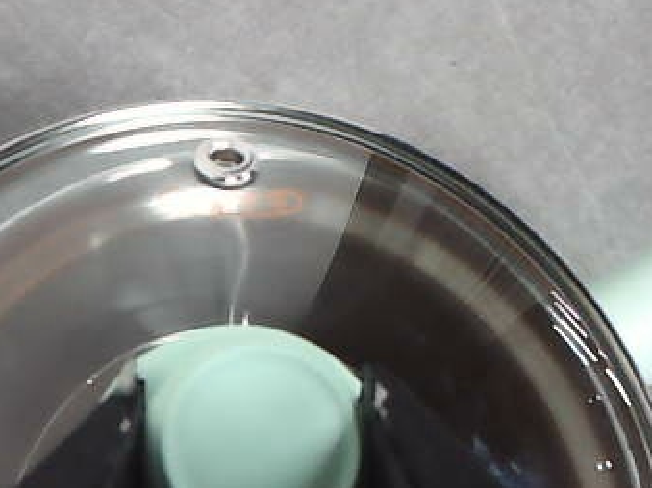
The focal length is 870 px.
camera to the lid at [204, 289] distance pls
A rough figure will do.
180 millimetres

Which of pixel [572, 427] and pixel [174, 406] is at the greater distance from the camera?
pixel [572, 427]

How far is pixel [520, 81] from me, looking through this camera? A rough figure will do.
393 millimetres

